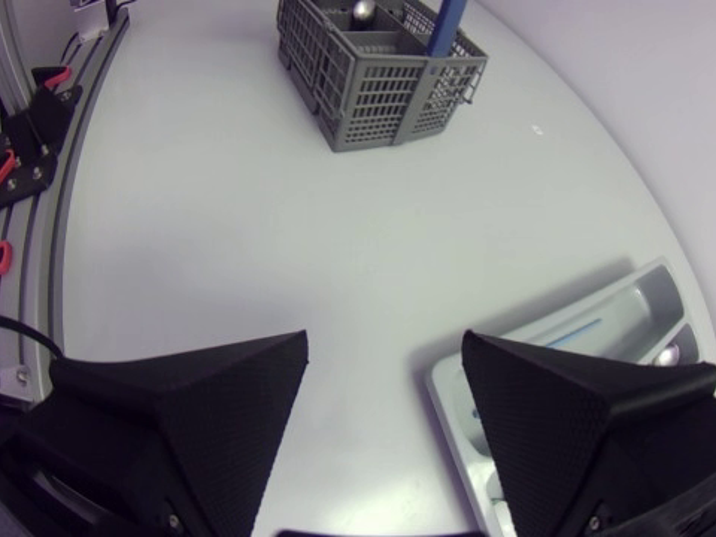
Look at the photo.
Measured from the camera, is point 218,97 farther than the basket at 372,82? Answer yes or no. Yes.
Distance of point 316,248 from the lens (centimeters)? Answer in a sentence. The depth of point 316,248 is 27.8 cm.
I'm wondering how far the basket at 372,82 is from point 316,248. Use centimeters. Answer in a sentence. A string stretched from point 316,248 to the basket at 372,82 would measure 14.5 cm.
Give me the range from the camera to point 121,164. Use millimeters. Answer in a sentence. Along the camera's viewing axis, point 121,164 is 273 mm out.
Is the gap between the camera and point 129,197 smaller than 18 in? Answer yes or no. Yes.
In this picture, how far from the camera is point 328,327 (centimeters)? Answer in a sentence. The camera is separated from point 328,327 by 25.2 cm.
